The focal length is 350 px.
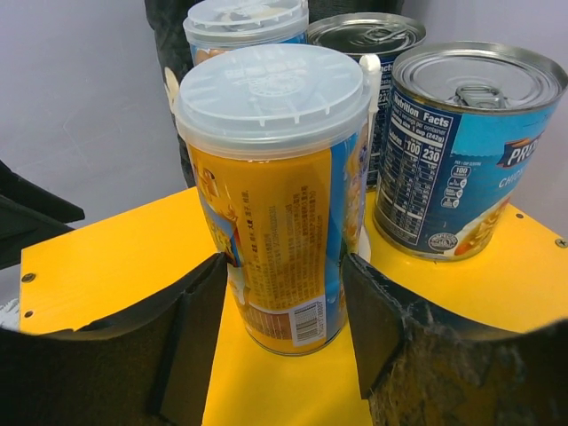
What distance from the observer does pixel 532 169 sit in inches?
15.94

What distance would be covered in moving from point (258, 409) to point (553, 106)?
0.204 meters

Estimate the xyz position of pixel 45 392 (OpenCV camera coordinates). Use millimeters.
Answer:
(-31, 23, 44)

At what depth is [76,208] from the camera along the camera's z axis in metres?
0.378

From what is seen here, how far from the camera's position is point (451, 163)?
0.591 feet

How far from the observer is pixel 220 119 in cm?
9.7

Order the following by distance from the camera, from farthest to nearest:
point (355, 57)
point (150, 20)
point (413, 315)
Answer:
point (150, 20), point (355, 57), point (413, 315)

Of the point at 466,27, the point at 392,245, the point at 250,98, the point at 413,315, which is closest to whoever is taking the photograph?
the point at 413,315

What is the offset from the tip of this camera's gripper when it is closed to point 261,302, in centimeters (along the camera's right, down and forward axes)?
(-1.1, 1.9, 0.5)

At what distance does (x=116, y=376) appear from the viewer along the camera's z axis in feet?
0.182

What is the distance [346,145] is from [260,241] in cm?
4.5

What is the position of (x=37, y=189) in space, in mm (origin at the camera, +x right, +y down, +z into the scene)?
(-258, -29, 355)

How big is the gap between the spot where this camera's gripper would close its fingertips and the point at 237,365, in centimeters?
8.0

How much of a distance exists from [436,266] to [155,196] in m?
0.673

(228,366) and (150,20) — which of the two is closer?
(228,366)

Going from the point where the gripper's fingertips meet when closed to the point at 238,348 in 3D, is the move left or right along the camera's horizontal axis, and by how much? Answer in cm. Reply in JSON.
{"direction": "left", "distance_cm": 2.7}

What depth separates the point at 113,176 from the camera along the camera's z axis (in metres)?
0.690

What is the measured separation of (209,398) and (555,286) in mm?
215

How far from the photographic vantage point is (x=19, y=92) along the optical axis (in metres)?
0.530

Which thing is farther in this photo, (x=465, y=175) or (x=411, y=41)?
(x=411, y=41)

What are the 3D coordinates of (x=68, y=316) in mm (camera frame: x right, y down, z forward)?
(-140, 63, 220)

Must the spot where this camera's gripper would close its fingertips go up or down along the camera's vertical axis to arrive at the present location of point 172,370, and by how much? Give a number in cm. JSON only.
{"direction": "down", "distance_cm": 1.7}

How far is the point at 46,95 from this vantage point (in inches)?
21.76

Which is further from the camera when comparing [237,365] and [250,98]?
[237,365]

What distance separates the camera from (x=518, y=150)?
17.2cm

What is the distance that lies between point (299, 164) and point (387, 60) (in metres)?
0.150

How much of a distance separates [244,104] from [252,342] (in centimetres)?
14.5
